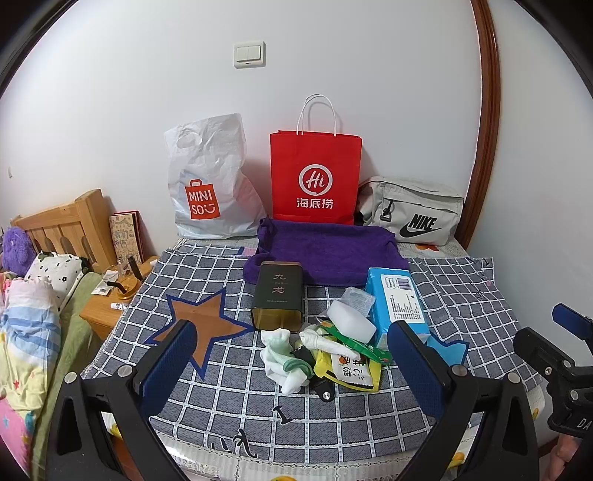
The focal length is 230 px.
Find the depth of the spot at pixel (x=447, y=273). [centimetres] Its depth is about 50.5 cm.
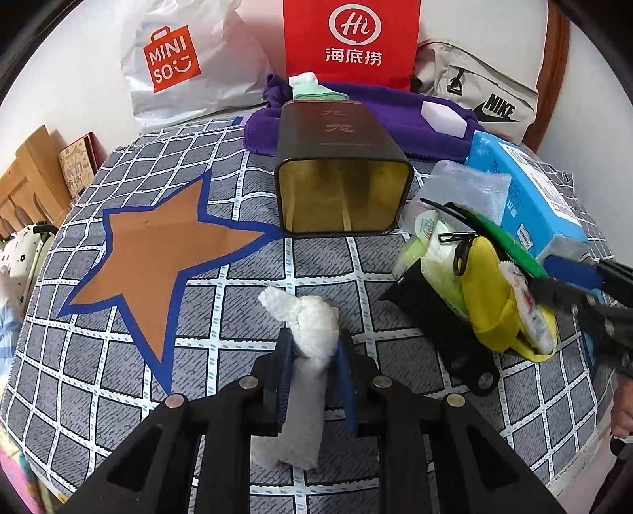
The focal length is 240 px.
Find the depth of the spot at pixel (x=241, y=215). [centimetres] Its depth is about 17.5 cm.
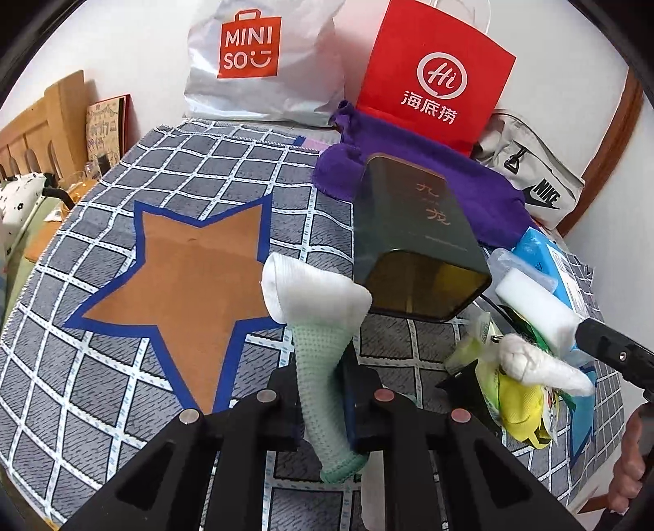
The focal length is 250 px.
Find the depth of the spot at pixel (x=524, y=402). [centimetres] Its depth is about 10.1 cm.
